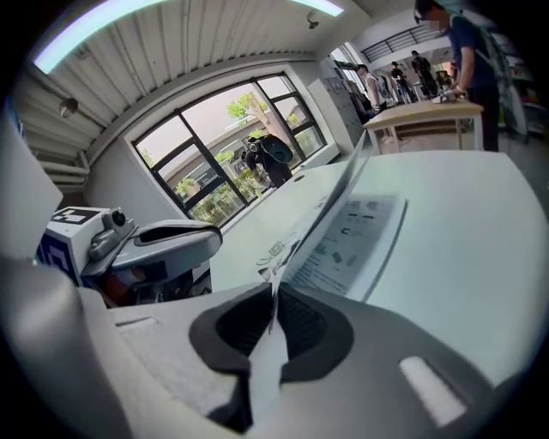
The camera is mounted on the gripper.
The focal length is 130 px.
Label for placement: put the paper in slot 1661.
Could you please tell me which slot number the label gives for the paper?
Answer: The label gives slot 1661 for the paper.
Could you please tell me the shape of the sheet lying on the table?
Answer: It looks rectangular.
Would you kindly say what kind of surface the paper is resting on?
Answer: A smooth, white tabletop.
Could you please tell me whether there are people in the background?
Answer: Yes, there are.
What's the distance to the spot at pixel [265, 146] from the camera position?
Answer: 1.57m.
